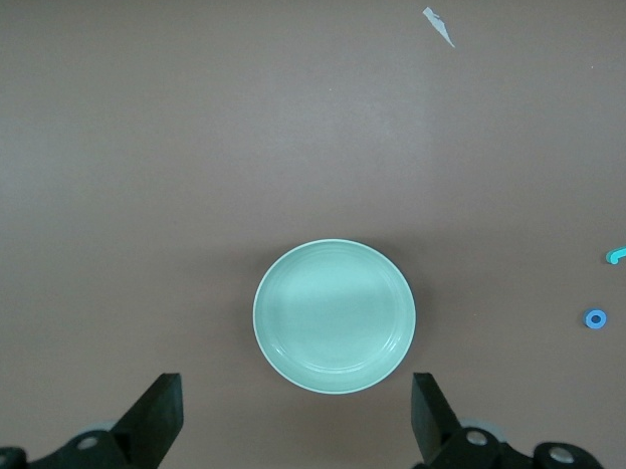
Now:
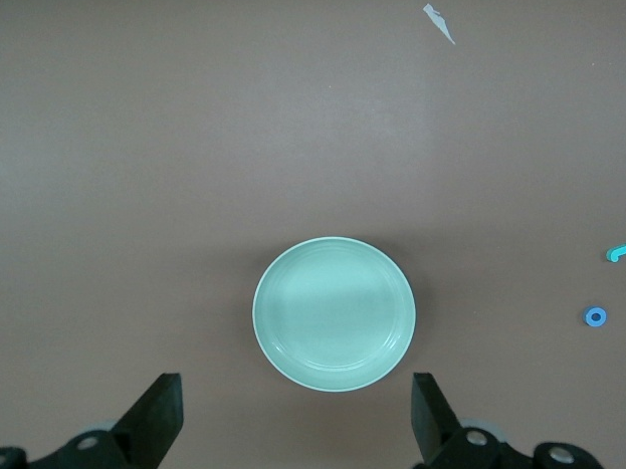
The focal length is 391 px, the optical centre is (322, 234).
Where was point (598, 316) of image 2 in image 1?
[598, 319]
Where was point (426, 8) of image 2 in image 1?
[426, 11]
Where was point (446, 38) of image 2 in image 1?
[446, 41]
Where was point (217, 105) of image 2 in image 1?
[218, 108]
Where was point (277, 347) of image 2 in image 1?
[278, 350]
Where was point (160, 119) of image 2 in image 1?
[161, 121]
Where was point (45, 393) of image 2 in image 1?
[46, 395]
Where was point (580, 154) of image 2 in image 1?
[579, 156]
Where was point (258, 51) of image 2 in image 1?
[259, 54]
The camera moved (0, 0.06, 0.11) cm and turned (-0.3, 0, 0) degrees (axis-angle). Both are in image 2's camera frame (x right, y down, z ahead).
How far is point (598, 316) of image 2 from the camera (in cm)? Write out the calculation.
Same point in image 1: (598, 319)
Lens distortion: small
Corrected for the turn = (598, 319) rotated by (0.3, 0, 0) degrees = (598, 317)
Disparity in y = 317 - 316 = 1 px, too small to triangulate
Estimated depth ≈ 48.3 cm
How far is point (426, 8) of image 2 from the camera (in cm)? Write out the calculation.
Same point in image 1: (426, 11)
Lens distortion: small
Corrected for the turn = (426, 11) rotated by (0.3, 0, 0) degrees = (426, 8)
Disparity in x = 426 - 426 = 0 px, too small to triangulate
Estimated depth ≈ 44.3 cm
